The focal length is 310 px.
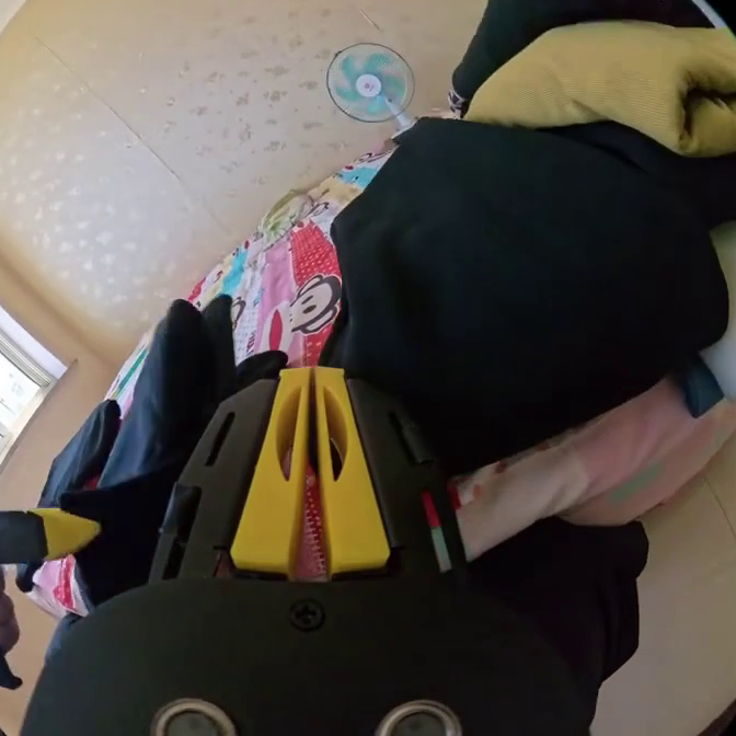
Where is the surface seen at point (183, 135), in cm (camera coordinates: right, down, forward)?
(-109.4, -152.9, 140.4)

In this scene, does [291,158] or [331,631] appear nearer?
[331,631]

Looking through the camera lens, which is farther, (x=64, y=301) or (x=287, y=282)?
(x=64, y=301)

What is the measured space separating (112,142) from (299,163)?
1352 mm

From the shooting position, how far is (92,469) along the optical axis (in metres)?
0.613

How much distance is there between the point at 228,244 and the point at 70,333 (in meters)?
1.779

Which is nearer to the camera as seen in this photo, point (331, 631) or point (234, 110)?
point (331, 631)

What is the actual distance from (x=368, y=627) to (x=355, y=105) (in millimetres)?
2180

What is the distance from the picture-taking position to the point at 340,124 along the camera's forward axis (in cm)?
158.4

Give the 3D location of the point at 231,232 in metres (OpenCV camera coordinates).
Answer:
(-0.899, -0.945, 1.855)

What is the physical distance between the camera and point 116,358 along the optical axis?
7.230 ft

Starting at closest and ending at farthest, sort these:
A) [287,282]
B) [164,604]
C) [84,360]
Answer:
[164,604] → [287,282] → [84,360]

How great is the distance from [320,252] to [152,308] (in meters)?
2.022

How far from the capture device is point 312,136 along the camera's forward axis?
160.2cm

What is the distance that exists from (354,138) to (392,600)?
7.170 ft

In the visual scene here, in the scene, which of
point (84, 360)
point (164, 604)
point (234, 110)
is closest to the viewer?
point (164, 604)

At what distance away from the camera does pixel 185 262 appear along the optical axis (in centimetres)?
189.7

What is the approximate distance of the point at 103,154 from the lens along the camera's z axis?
50.85 inches

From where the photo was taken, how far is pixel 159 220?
66.25 inches

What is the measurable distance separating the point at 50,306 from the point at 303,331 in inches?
118.97

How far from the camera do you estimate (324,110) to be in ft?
4.968

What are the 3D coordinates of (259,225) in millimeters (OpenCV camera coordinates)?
(-698, -974, 1856)

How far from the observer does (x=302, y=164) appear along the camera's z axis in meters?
1.694
